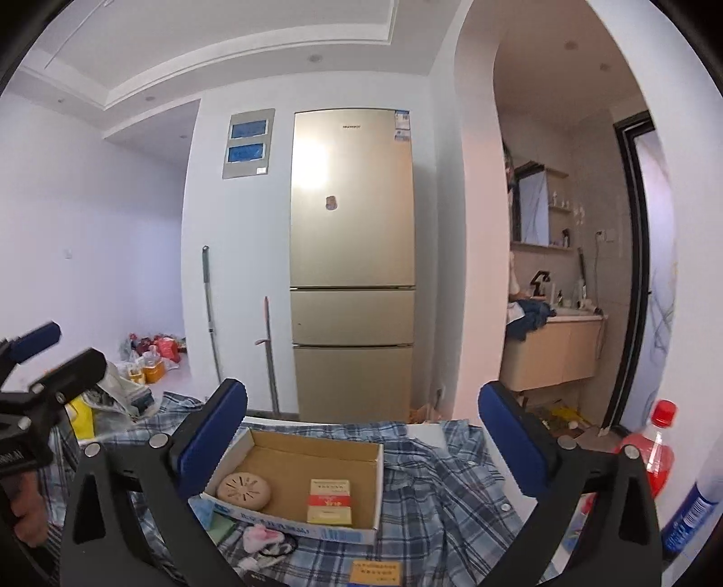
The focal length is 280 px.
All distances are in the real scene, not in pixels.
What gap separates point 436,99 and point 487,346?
1514 millimetres

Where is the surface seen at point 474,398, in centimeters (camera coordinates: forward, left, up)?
(130.8, -59.7, -50.9)

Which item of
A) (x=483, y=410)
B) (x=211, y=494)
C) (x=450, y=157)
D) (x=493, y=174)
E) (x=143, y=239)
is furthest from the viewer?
(x=143, y=239)

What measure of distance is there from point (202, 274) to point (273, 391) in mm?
915

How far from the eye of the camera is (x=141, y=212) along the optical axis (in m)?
2.321

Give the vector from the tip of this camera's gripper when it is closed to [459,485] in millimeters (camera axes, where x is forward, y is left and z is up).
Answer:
(171, -134, -214)

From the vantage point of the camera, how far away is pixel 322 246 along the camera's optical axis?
112.2cm

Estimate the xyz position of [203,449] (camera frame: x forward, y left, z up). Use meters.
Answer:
(0.067, 0.049, -0.046)

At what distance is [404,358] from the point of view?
1180mm

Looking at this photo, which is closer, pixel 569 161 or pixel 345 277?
pixel 345 277

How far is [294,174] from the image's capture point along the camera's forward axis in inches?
42.53

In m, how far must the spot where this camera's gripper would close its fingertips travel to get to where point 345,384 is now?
1.119

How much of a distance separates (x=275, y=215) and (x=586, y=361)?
7.091 ft

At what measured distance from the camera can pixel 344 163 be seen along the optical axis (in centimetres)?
107.7

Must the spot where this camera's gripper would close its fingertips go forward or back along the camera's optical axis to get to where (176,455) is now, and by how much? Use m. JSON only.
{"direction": "back", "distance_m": 0.072}

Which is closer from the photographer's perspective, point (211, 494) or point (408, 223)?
point (211, 494)

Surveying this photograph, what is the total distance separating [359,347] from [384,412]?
34.1 cm

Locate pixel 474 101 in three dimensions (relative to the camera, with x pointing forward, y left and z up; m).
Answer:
(1.089, -0.601, 1.052)

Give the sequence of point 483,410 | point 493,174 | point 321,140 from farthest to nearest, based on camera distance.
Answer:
1. point 493,174
2. point 321,140
3. point 483,410

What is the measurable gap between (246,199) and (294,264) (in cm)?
80.6

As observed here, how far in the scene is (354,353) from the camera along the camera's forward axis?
1175 millimetres

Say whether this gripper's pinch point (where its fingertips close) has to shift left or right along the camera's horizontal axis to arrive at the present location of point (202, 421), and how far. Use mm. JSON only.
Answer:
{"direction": "left", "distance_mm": 52}

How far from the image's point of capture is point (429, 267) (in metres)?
1.672

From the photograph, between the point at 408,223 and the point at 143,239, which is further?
the point at 143,239

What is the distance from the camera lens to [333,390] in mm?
1199

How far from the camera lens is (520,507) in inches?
10.62

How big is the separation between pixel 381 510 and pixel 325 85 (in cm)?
215.9
